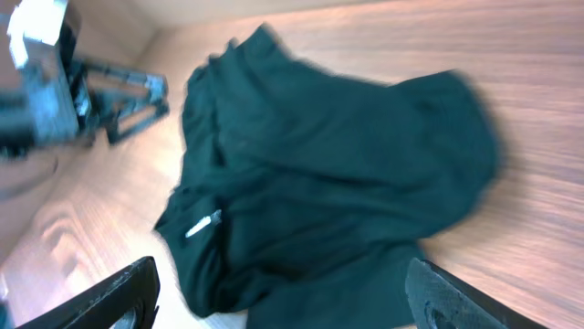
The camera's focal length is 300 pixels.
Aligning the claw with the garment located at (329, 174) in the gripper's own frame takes 4.5 cm right and 7.9 cm down.
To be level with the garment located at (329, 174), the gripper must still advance 23.0 cm.
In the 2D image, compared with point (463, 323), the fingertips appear higher.
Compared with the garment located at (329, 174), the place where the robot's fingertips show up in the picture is lower.
